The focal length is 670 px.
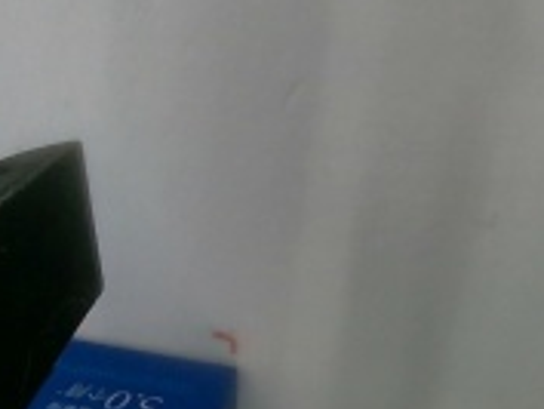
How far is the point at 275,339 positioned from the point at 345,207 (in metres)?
0.057

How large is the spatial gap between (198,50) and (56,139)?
0.060 metres

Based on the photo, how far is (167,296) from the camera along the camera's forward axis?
24.6 centimetres

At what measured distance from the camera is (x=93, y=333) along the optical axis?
0.258 m

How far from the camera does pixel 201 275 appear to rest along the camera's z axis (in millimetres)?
240

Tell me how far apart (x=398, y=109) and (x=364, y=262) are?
2.14 inches

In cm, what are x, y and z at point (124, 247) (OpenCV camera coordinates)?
(-5.1, 1.4, 24.2)

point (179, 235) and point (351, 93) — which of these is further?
point (179, 235)

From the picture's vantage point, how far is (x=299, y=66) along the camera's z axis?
20.6 centimetres

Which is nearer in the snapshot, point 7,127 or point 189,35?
point 189,35

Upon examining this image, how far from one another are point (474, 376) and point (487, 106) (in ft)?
0.318

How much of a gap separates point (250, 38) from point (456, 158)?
0.075 meters

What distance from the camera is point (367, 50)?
0.200 m

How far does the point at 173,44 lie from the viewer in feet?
0.697

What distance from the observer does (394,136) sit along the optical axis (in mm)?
208

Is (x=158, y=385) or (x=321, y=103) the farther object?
(x=158, y=385)

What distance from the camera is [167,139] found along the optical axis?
225mm

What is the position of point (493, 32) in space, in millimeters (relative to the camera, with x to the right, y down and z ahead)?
(66, -51, 190)

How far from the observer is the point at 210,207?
230 mm

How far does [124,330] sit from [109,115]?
3.16 inches

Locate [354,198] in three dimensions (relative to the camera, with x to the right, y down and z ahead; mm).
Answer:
(28, -2, 218)
